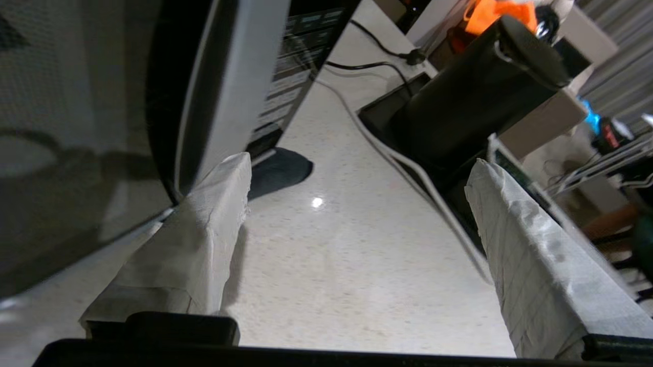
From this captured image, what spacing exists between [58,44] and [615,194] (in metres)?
2.361

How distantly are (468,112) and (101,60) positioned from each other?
414 millimetres

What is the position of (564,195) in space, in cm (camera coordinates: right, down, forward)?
(147.3, 7.1, 200.6)

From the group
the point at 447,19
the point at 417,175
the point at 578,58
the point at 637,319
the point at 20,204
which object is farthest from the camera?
the point at 578,58

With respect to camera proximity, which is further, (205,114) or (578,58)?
(578,58)

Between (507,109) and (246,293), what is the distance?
1.215 feet

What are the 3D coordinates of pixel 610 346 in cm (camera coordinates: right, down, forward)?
(5.6, 3.2, 6.4)

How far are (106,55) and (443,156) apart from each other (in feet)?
1.465

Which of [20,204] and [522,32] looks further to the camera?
[522,32]

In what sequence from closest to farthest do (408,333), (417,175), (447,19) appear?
(408,333) → (417,175) → (447,19)

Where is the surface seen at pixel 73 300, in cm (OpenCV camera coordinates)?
(-18.7, 8.7, 24.0)

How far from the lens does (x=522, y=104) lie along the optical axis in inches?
15.61

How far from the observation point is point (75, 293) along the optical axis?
242 mm

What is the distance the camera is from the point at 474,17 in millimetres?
1385

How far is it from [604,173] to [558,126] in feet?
1.603

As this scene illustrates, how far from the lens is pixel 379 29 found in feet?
2.169

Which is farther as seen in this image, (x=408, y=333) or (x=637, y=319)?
(x=408, y=333)

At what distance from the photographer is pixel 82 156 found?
0.477 feet

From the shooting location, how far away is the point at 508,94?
390mm

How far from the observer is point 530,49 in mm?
381

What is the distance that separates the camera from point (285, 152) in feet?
1.251

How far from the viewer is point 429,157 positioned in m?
0.495

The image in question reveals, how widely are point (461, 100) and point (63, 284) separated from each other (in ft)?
1.494
